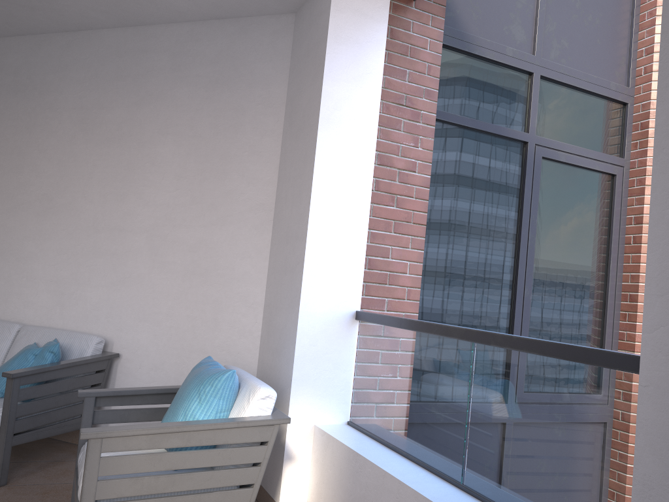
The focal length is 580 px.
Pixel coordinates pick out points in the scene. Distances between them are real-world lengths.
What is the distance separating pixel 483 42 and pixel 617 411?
2901 mm

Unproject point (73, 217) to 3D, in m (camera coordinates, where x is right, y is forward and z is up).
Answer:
(-1.84, 4.09, 0.23)

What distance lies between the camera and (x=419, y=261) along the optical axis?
3.29 metres

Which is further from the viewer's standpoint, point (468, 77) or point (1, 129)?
point (1, 129)

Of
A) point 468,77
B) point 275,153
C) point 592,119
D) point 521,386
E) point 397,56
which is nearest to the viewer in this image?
point 521,386

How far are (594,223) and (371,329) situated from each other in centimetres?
226

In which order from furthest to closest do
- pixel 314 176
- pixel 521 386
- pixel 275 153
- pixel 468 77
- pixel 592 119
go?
1. pixel 592 119
2. pixel 468 77
3. pixel 275 153
4. pixel 314 176
5. pixel 521 386

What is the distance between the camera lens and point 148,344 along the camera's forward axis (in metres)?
3.76

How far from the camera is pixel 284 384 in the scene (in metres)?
3.04

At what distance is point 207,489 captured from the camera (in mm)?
2332

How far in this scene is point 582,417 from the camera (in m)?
1.73

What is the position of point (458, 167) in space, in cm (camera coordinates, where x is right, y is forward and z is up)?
(81, 378, 55)

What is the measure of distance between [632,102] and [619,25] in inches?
23.6

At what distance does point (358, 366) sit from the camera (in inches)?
120

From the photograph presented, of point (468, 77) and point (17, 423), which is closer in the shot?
point (17, 423)

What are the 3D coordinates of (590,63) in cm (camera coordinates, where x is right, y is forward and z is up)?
(190, 430, 139)

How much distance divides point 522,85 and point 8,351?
392 cm

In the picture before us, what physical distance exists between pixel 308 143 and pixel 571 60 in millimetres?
2302

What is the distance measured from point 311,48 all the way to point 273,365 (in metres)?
1.79

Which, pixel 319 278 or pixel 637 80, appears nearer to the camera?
pixel 319 278

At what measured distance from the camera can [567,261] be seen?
13.7ft

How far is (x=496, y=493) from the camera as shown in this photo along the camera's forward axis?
2024 mm

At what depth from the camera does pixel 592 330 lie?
14.0 feet
